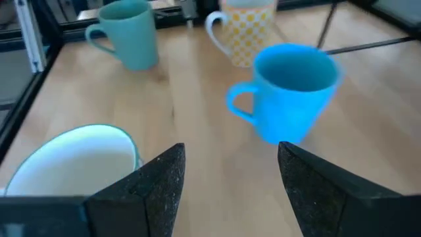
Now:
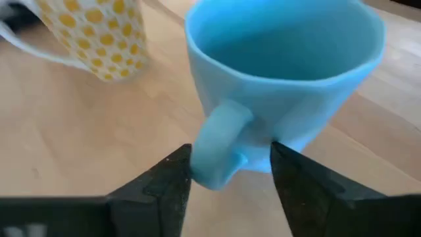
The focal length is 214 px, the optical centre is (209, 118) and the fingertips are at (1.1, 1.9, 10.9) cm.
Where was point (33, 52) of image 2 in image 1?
[214, 39]
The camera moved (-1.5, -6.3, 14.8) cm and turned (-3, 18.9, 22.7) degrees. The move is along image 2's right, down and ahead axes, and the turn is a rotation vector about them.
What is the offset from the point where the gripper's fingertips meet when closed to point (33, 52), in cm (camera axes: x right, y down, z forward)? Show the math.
Match in image 1: (214, 39)
Lens distortion: small
With the camera's turn undone = (214, 39) rotated by (3, -18.9, -22.7) degrees = (105, 39)
Disparity in x = 105 − 33 = 72 px
Pixels from centre = 105 − 209 = -104 px
Depth = (focal length × move right − pixels from centre × move ahead) / disparity = (214 × (-1.5) − (-104) × 14.8) / 72 = (-321 − (-1539.2)) / 72 = 1218.2 / 72 = 16.9 cm
Right of the camera ≈ -14.1 cm
Down from the camera ≈ -5.3 cm
From the fingertips = (right, down, depth) − fingertips = (-14.1, -5.3, 16.9) − (1.1, 1.9, 10.9) = (-15.2, -7.2, 6.0) cm
Between the fingers? no
